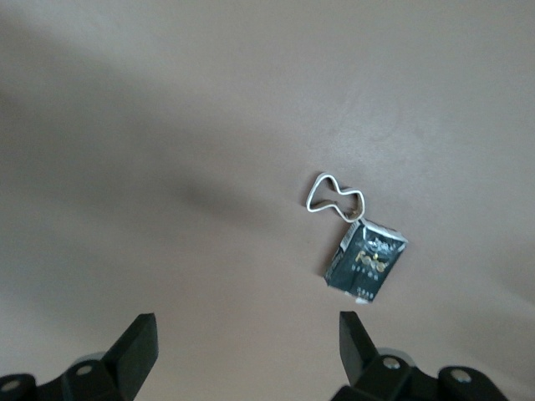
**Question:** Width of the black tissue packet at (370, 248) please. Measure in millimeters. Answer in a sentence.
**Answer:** A gripper closing on the black tissue packet at (370, 248) needs an opening of about 53 mm.

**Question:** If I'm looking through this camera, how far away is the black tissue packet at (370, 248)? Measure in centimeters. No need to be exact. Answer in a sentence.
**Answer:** In this image, the depth of the black tissue packet at (370, 248) is roughly 31 cm.

